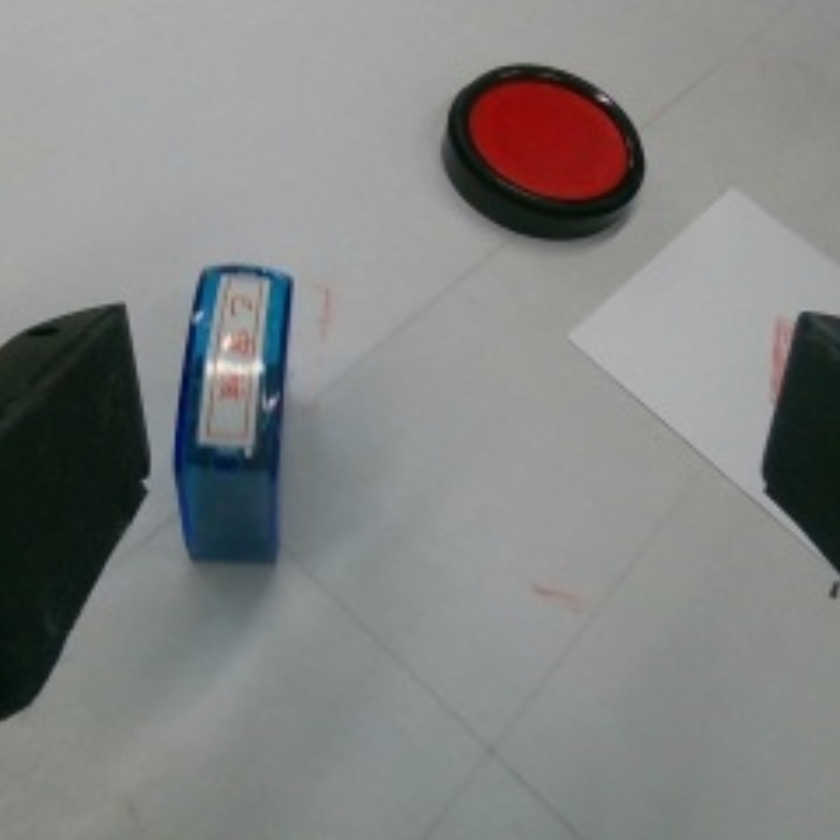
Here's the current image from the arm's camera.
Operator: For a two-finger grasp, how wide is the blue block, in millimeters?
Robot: 19 millimetres
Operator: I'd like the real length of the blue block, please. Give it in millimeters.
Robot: 65 millimetres
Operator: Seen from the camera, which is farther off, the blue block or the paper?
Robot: The paper
